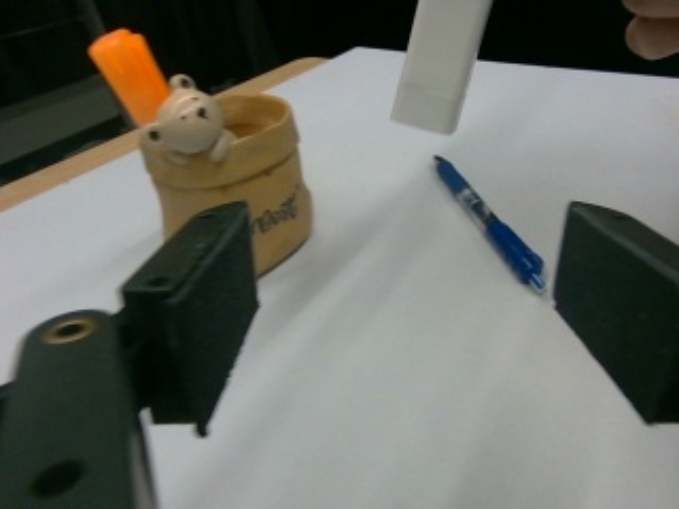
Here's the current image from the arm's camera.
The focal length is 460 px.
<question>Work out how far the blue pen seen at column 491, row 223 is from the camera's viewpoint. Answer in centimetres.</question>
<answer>25.7 centimeters or so.</answer>
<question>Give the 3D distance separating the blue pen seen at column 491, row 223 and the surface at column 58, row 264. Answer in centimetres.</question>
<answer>approx 26.3 centimeters</answer>
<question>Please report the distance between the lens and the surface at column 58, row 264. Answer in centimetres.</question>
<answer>Approximately 29.6 centimeters.</answer>
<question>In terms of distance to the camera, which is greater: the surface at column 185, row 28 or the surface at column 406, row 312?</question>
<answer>The surface at column 185, row 28, I'd say.</answer>
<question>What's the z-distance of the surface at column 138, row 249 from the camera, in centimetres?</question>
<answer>29.7 centimeters, roughly.</answer>
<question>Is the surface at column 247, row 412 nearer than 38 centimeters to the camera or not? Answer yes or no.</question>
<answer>yes</answer>
